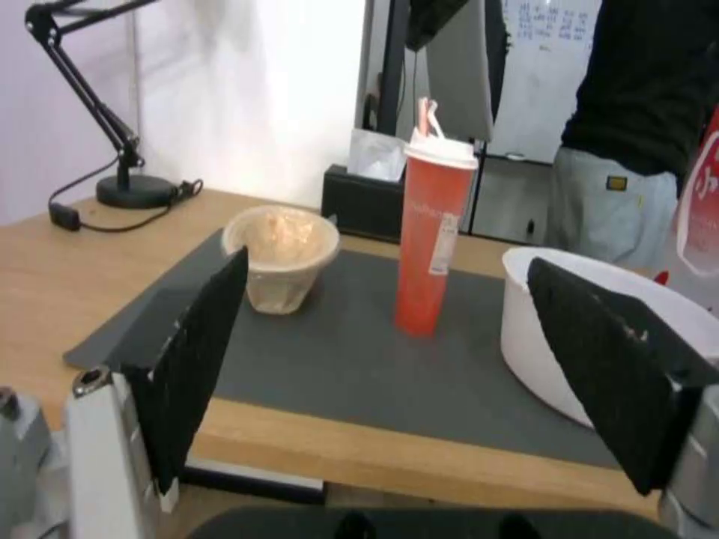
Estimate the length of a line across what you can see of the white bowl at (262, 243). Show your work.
True size ≈ 13.5 cm
Opposite edges: (231, 221), (314, 280)
Size in pixels = √((314 − 231)² + (280 − 221)²) = 102 px
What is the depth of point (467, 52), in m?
1.728
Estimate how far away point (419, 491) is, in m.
0.304
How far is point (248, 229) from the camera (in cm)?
51.1
